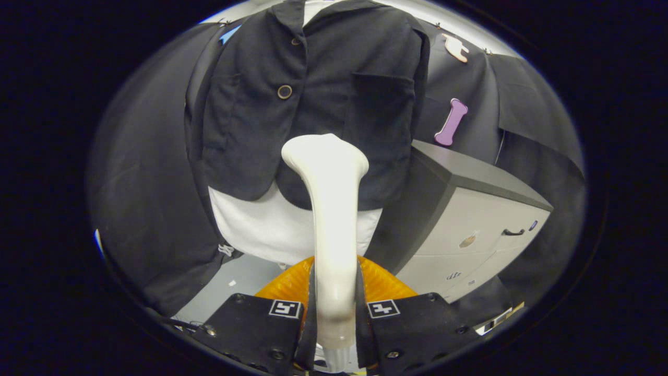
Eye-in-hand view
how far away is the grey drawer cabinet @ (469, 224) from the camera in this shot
Its depth is about 206 millimeters.

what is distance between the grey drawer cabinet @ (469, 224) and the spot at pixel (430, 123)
Looks like 689 millimeters.

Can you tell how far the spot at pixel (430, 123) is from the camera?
Roughly 676 millimeters from the viewpoint.

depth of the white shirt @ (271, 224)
Somewhere near 297 millimeters.

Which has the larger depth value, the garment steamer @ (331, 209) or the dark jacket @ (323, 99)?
Farther: the dark jacket

